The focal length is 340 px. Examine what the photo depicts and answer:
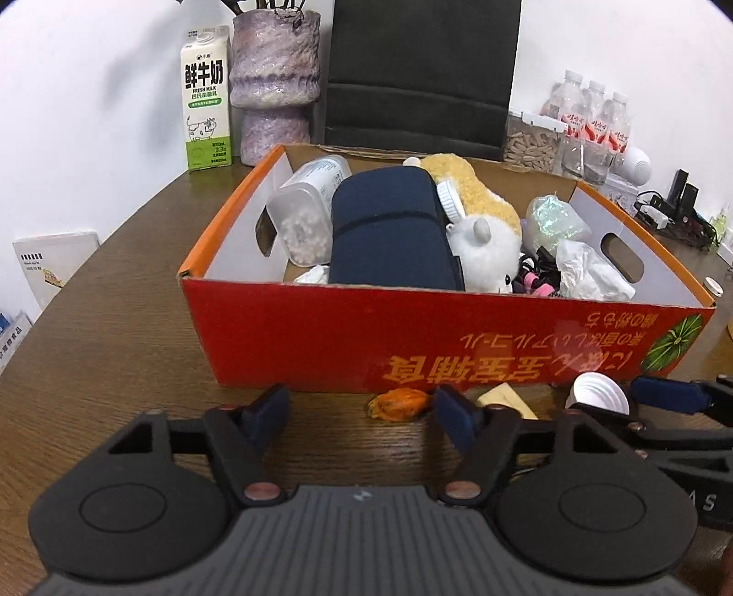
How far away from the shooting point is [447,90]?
1.271 ft

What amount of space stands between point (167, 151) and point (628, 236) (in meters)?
0.720

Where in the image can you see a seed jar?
[531, 142]

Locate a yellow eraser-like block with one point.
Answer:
(506, 398)

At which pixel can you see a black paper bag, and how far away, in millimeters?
(421, 68), 371 millimeters

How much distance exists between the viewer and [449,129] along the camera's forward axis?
0.421 m

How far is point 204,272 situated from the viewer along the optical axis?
0.440 feet

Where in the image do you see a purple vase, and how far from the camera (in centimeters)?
(275,82), 37.0 centimeters

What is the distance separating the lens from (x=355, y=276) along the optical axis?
17.3cm

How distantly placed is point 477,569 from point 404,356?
112 millimetres

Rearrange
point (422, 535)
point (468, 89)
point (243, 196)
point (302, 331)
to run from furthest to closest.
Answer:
point (468, 89)
point (243, 196)
point (302, 331)
point (422, 535)

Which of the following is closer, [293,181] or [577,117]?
[293,181]

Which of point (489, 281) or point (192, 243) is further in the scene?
point (192, 243)

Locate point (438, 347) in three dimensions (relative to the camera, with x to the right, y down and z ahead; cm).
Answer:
(3.2, 1.7, 14.5)

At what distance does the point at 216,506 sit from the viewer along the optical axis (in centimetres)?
5.1

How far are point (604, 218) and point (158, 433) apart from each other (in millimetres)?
378

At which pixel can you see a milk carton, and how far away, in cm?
[206,96], 39.4 cm

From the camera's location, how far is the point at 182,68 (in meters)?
0.354

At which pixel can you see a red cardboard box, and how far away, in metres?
(321, 334), 0.139 metres

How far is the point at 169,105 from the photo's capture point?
18.48 inches

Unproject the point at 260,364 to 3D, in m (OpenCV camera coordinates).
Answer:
(-0.048, 0.026, 0.152)

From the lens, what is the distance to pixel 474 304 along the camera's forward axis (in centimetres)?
12.8

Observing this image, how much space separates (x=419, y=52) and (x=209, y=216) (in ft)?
1.110
